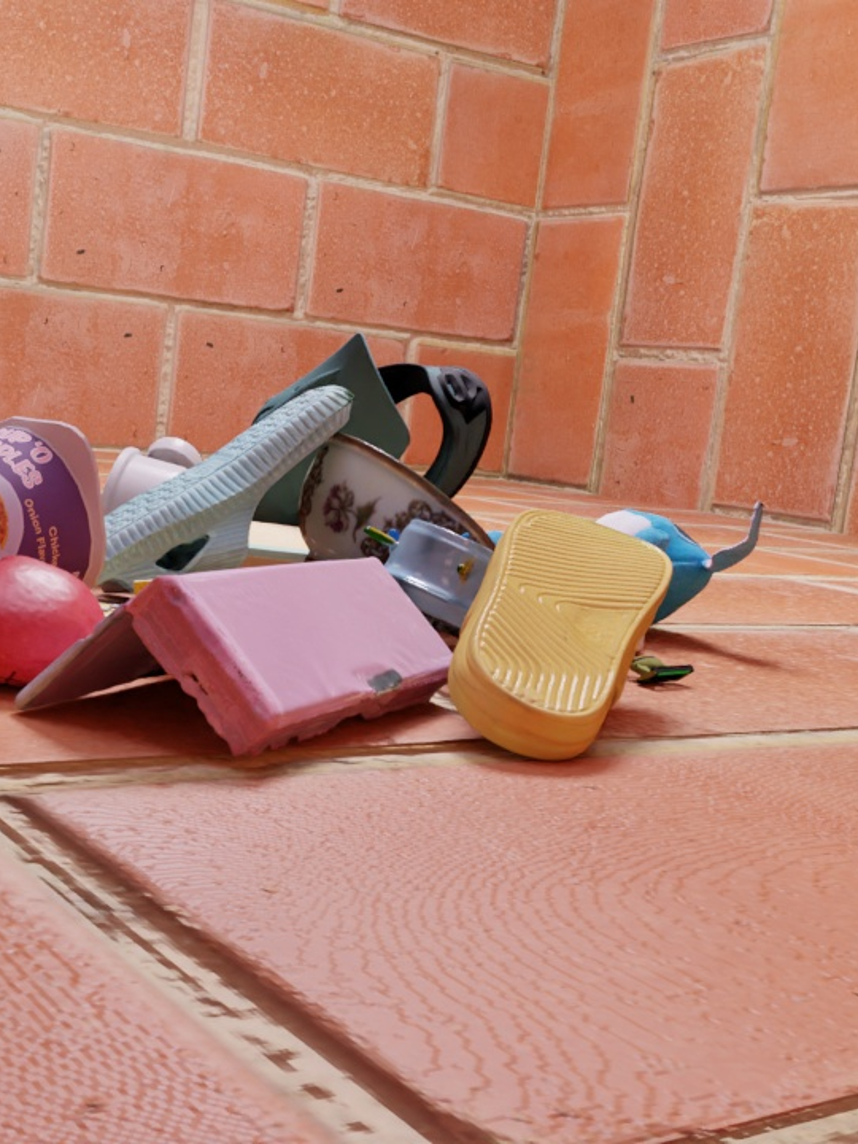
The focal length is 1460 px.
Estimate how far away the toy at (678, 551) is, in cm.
115.5
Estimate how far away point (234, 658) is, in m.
0.703
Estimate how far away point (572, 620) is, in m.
0.778
